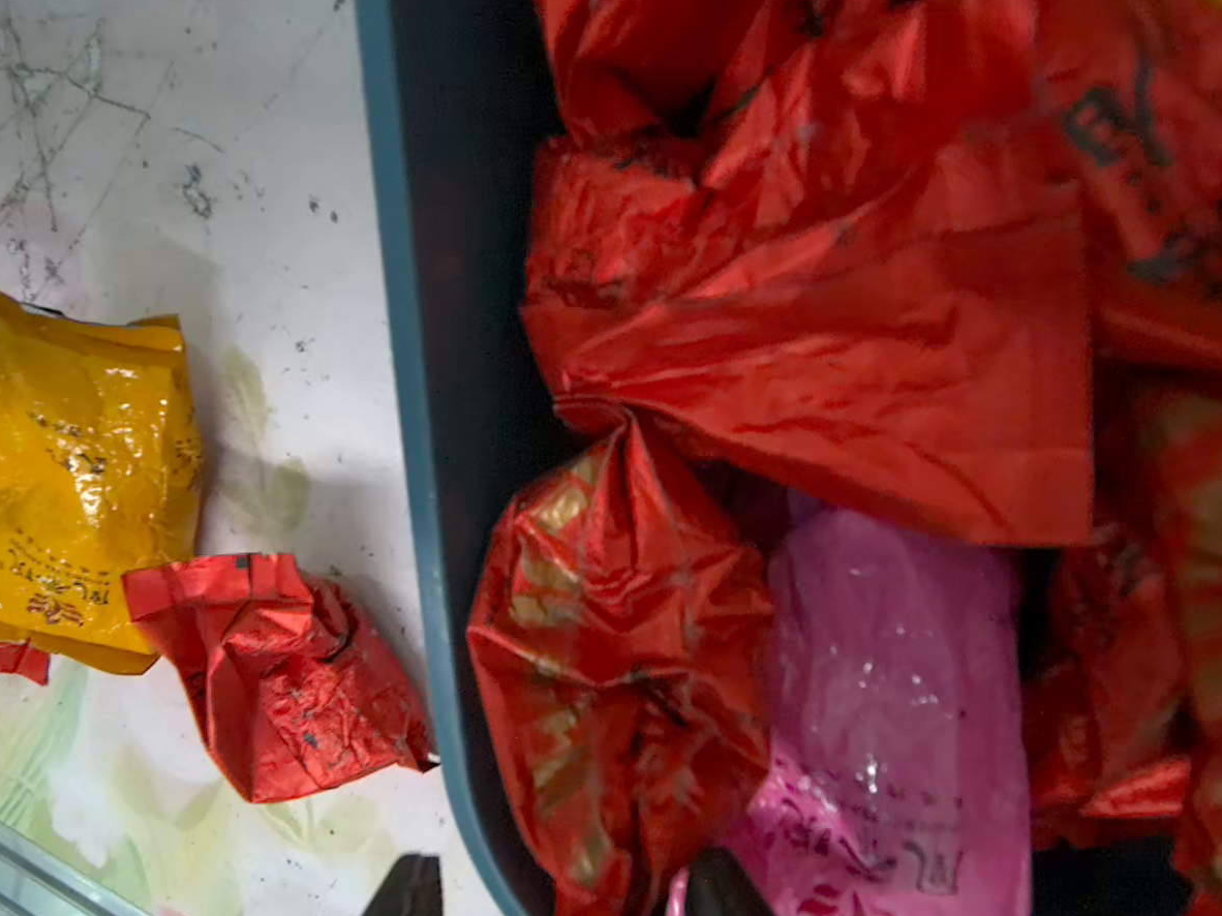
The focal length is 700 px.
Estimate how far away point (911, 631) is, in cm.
10.7
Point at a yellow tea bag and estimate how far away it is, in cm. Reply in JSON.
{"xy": [71, 395], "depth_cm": 17.6}
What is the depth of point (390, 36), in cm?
9.3
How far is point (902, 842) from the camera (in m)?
0.10
